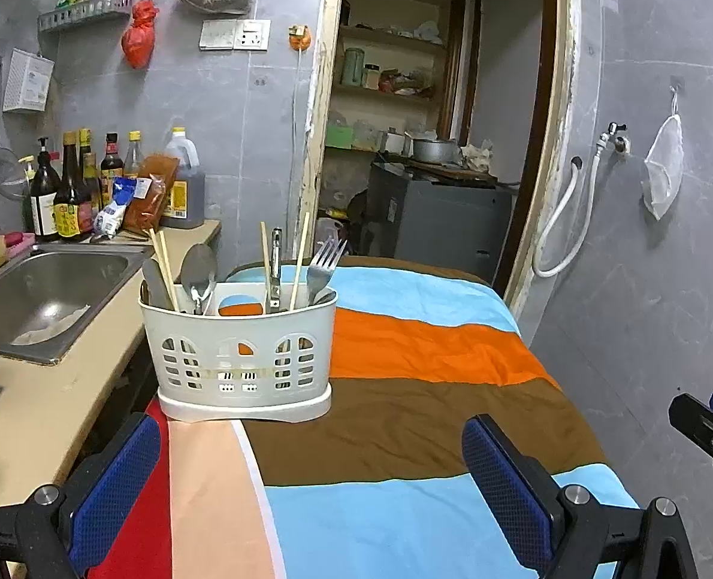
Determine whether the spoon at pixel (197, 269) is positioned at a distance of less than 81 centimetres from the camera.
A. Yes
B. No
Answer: A. Yes
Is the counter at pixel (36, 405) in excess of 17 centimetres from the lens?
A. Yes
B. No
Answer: A. Yes
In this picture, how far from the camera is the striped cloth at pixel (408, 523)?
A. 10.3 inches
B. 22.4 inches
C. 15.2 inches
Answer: A. 10.3 inches
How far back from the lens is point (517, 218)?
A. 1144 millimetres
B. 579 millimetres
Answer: A. 1144 millimetres
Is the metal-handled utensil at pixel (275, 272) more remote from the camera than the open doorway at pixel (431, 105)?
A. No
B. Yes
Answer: A. No
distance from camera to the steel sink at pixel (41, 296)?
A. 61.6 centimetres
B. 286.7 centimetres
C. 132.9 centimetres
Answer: A. 61.6 centimetres
